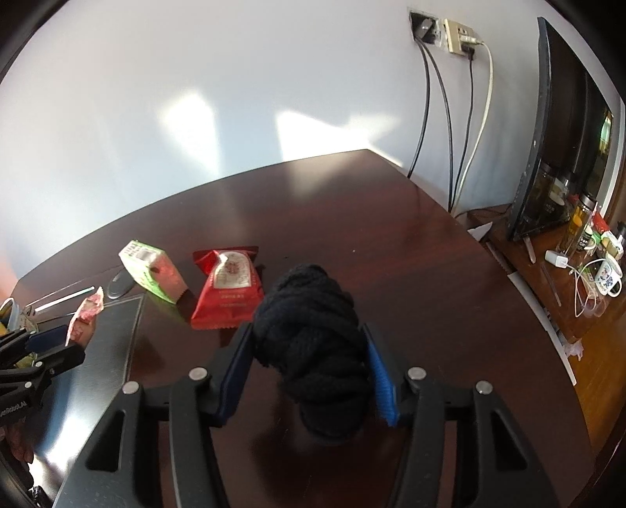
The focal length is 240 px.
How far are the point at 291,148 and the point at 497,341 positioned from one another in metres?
0.415

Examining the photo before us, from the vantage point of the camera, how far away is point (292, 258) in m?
0.224

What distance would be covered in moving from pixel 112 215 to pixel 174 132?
23.2cm

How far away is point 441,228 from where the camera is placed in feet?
0.749

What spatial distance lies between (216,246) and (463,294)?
0.251 metres

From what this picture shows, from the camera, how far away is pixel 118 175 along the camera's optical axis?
13.29 inches

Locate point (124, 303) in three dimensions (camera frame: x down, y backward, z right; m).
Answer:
(0.041, -0.212, -0.203)

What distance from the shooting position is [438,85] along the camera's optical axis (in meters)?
0.328

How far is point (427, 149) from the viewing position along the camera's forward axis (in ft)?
1.422

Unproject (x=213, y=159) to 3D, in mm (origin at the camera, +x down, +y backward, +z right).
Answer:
(-193, -378, -165)

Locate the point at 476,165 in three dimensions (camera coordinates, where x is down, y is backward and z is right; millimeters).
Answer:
(-271, -473, 454)

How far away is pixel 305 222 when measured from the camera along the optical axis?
264mm

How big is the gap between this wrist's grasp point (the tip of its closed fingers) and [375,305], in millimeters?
70

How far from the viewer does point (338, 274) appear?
0.202 metres

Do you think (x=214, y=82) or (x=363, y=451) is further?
(x=214, y=82)

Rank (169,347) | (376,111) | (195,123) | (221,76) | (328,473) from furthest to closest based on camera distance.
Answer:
(376,111), (195,123), (221,76), (169,347), (328,473)

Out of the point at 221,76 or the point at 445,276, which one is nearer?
the point at 445,276

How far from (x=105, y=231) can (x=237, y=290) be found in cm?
42.7

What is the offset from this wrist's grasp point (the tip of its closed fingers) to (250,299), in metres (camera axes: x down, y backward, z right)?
(-0.013, -0.041, -0.041)

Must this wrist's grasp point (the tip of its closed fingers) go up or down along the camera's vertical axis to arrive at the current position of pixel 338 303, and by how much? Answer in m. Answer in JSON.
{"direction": "up", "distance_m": 0.020}

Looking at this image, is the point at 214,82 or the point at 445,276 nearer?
the point at 445,276

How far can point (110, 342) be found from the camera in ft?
0.575

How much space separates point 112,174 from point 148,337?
0.373m

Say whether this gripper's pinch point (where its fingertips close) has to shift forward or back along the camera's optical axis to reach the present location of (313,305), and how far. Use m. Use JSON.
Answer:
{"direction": "back", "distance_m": 0.026}

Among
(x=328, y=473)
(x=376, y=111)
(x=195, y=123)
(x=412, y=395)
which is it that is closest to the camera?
(x=412, y=395)

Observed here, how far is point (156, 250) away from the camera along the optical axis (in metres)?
0.177

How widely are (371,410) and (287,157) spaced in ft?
1.351
